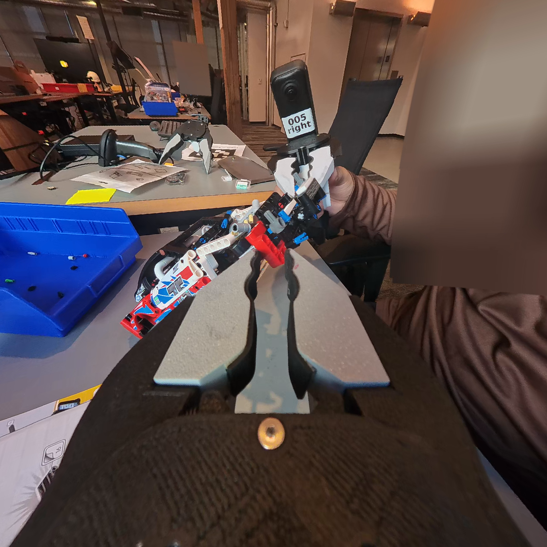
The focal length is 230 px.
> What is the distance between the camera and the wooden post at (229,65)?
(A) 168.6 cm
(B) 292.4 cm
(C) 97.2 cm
B
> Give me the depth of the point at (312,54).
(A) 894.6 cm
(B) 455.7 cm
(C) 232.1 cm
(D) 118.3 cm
B
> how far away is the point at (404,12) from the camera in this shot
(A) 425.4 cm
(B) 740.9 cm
A
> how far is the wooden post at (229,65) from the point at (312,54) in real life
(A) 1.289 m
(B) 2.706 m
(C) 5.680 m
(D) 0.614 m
B
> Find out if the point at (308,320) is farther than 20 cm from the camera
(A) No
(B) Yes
A
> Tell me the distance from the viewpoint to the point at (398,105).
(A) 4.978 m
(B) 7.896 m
A
